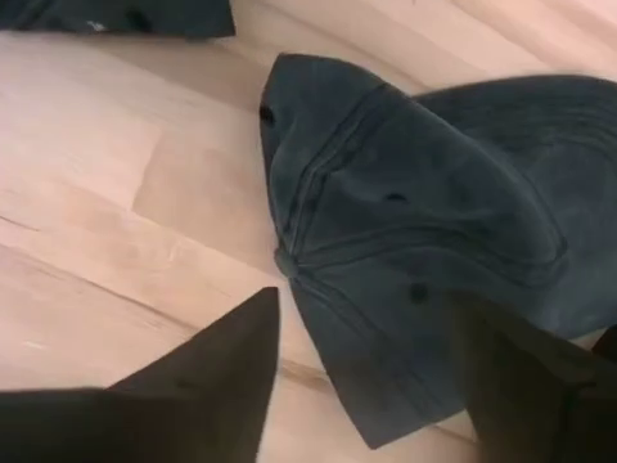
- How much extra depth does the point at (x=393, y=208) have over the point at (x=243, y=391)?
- ~0.114m.
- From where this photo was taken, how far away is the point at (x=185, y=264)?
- ~0.228m.
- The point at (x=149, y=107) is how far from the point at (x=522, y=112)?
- ~0.177m.
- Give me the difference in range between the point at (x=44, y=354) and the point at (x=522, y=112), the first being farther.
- ~0.055m.
